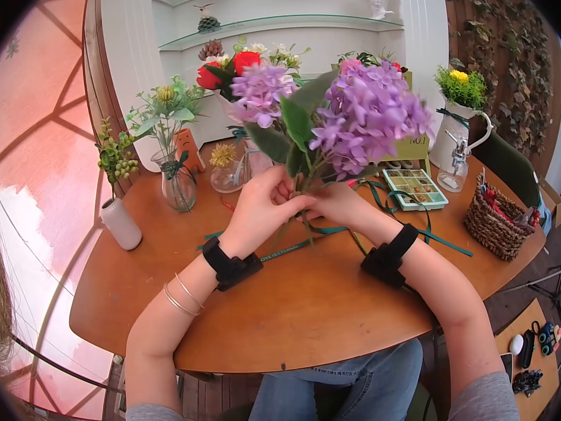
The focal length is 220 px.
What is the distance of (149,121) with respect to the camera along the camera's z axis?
28.6 centimetres

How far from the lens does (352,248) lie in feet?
1.13

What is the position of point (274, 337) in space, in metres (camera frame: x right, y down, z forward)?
(-0.008, 0.159, 0.236)

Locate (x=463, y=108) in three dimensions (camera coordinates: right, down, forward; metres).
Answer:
(0.476, -0.274, 0.358)

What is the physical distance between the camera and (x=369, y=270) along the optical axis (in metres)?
0.29

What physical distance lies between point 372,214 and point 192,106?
0.35 metres

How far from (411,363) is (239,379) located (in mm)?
776

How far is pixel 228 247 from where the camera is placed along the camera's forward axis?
22.1 centimetres

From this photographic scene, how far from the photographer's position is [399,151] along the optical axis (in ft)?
1.50

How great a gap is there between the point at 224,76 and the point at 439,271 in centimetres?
43.1

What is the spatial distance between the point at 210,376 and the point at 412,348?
88.1 centimetres

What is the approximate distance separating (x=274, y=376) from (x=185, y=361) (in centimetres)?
23.8

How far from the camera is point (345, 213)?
0.24m

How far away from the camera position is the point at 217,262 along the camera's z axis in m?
0.21

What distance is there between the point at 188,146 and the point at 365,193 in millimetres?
467

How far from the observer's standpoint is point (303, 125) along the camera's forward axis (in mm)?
206

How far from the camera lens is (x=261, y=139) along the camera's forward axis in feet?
0.81

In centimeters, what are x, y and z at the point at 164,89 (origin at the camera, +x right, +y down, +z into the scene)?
(-18.3, -19.1, 26.2)
